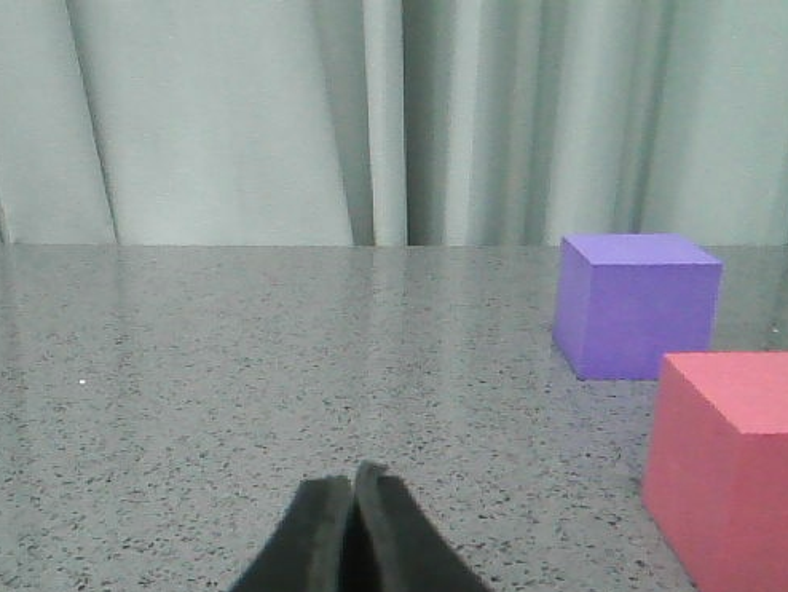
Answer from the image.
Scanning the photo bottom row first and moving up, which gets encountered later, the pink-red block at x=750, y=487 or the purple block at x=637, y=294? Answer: The purple block
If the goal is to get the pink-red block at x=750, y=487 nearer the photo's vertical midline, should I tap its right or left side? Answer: Right
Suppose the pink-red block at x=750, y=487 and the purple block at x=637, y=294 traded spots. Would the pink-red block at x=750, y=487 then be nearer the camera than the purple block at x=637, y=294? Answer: No
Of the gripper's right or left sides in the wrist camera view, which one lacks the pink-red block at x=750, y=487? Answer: Left
